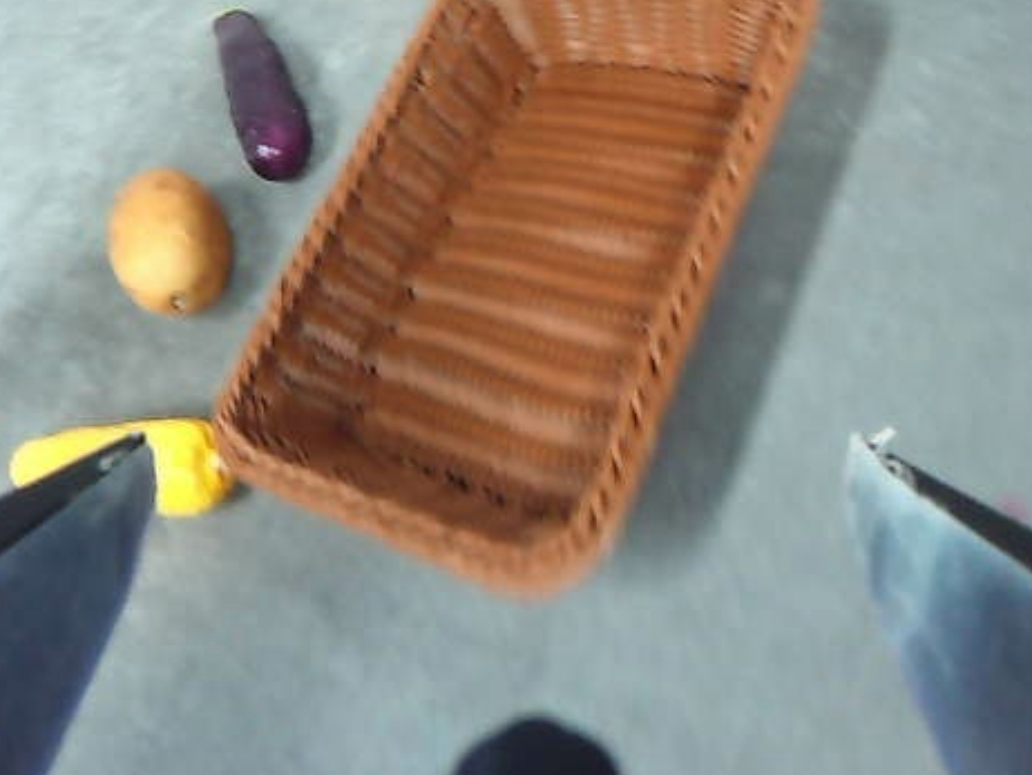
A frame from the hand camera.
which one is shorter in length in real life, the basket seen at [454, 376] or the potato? potato
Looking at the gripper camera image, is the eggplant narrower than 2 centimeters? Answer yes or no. no
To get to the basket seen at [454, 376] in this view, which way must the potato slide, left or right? right
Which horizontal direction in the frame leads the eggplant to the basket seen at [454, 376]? right
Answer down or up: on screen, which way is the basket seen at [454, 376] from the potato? down
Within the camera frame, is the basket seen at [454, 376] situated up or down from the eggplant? down
